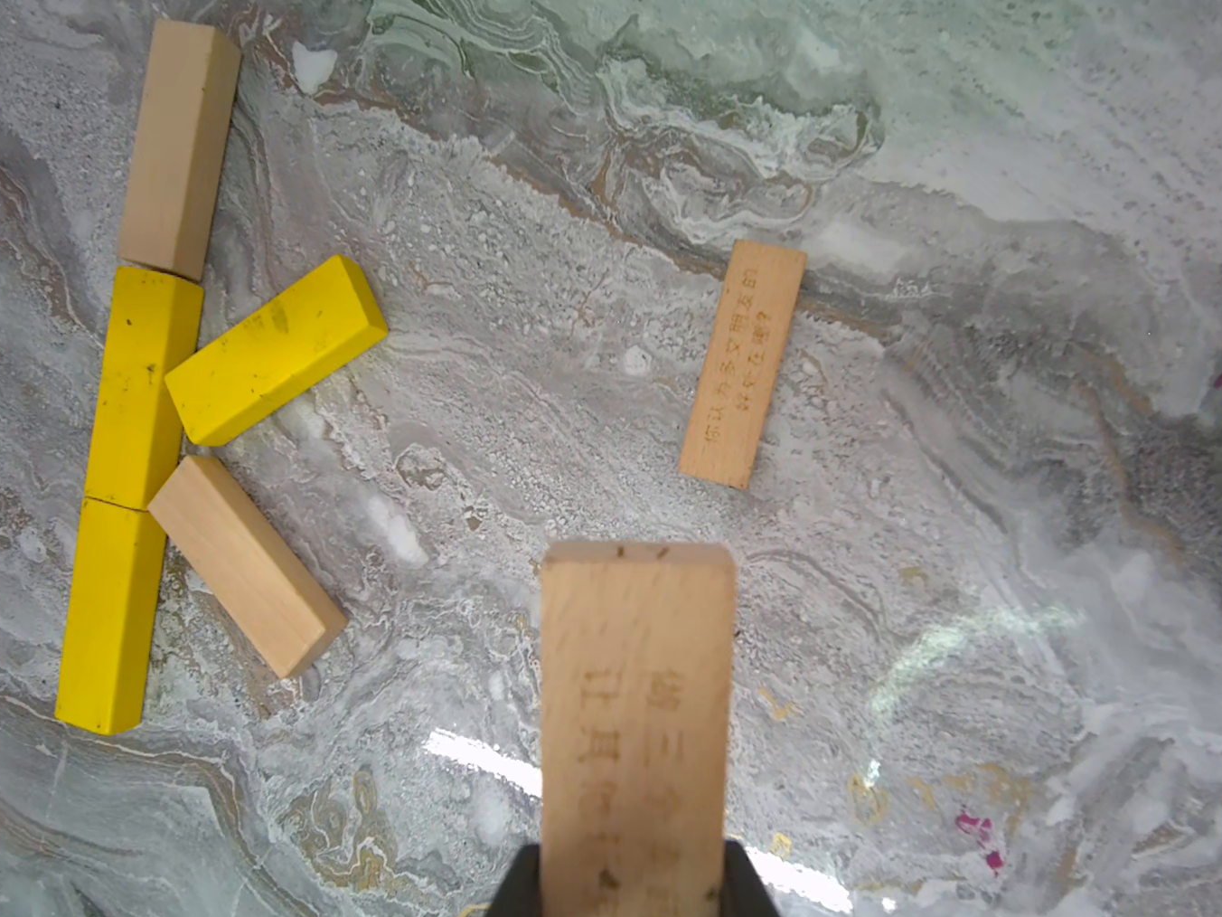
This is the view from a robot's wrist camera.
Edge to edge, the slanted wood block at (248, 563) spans 3 cm.
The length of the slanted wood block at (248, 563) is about 9 cm.
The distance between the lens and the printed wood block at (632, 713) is 8 cm.
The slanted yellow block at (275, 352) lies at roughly 24 cm from the camera.
